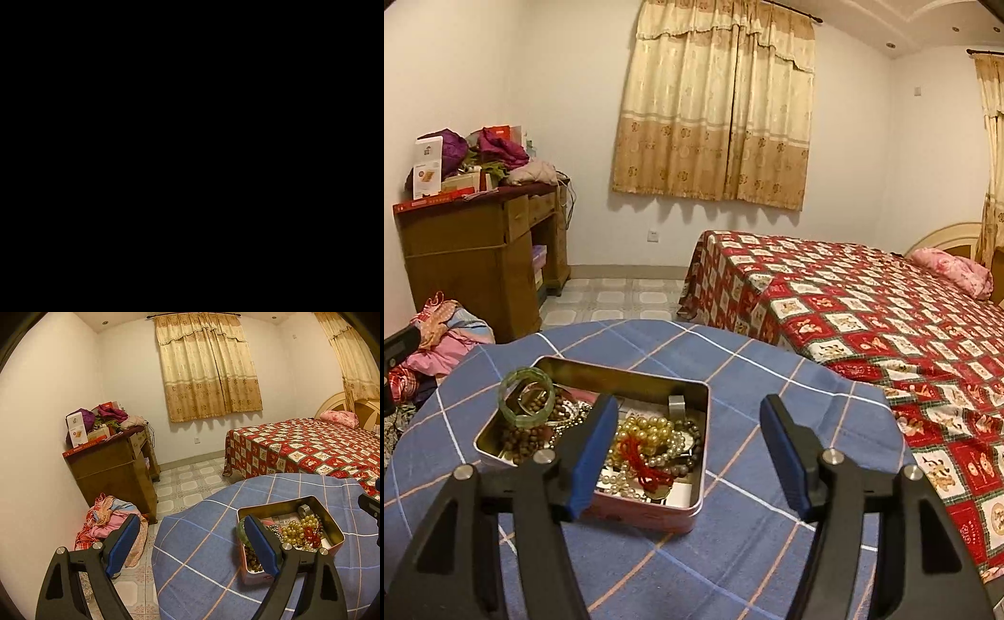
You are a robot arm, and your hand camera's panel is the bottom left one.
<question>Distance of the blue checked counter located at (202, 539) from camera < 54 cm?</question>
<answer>Yes</answer>
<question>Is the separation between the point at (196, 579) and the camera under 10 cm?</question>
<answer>No</answer>
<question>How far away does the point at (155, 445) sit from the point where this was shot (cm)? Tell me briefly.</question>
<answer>About 216.7 cm.</answer>
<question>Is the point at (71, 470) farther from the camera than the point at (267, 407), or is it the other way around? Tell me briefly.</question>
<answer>It's the point at (267, 407).</answer>
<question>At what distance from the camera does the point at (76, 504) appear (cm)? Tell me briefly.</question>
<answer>Its depth is about 90.2 cm.</answer>
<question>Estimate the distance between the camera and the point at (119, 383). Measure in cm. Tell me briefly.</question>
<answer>I'd say 166.0 cm.</answer>
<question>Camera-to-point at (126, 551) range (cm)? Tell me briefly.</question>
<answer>8.4 cm.</answer>
